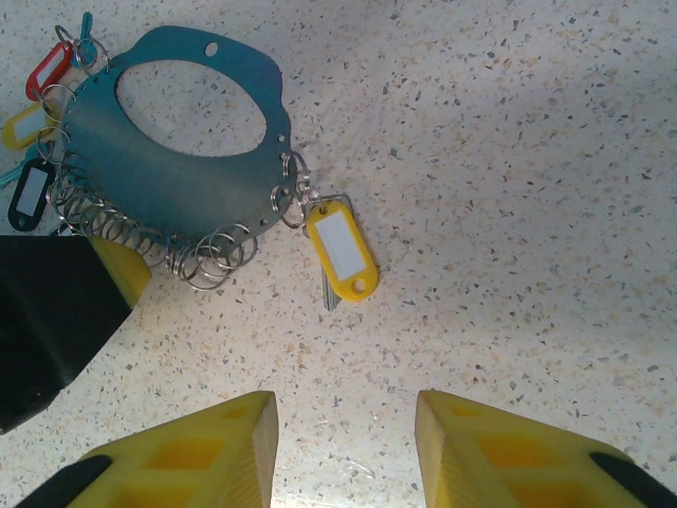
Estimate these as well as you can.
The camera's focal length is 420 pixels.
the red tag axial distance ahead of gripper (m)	0.23
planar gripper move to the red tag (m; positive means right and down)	-0.20, -0.06
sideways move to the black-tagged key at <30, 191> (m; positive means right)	-0.20
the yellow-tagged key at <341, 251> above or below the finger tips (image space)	above
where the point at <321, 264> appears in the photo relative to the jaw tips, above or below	above
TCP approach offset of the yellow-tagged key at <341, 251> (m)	0.11
